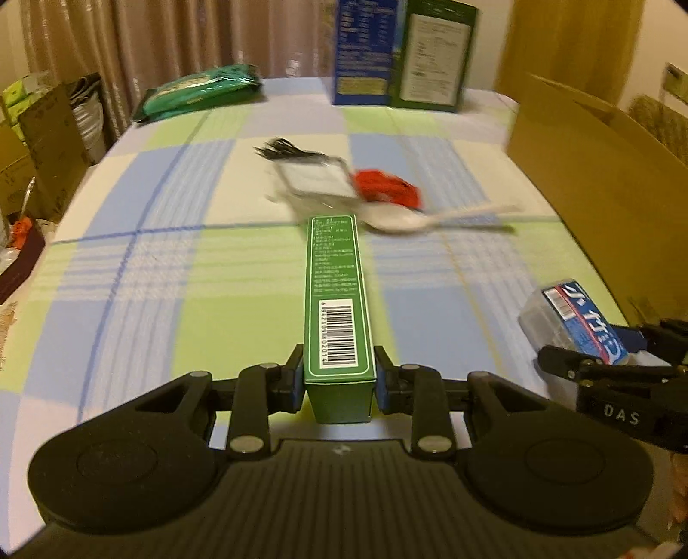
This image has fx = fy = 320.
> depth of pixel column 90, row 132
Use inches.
Its depth is about 36.7 in.
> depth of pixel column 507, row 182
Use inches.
Its depth is about 14.0 in.
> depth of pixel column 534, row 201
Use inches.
Its depth is about 13.1 in.
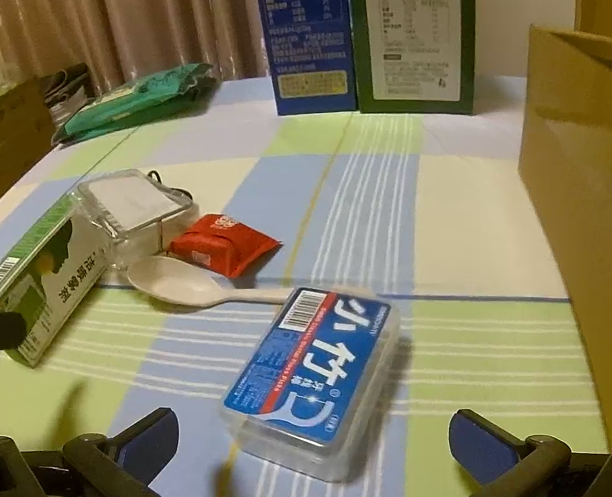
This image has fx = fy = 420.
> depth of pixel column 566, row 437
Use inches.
Its depth is about 6.0 in.
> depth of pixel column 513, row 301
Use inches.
Its depth is about 8.7 in.
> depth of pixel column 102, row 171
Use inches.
Its depth is about 17.5 in.
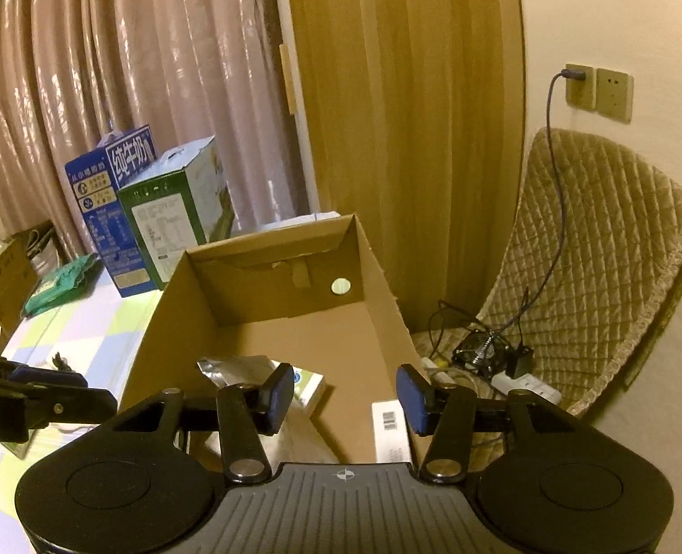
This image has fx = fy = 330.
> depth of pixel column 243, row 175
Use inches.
Its depth is about 55.9 in.
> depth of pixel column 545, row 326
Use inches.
Its depth is about 24.2 in.
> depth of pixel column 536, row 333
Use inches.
Its depth is about 25.3 in.
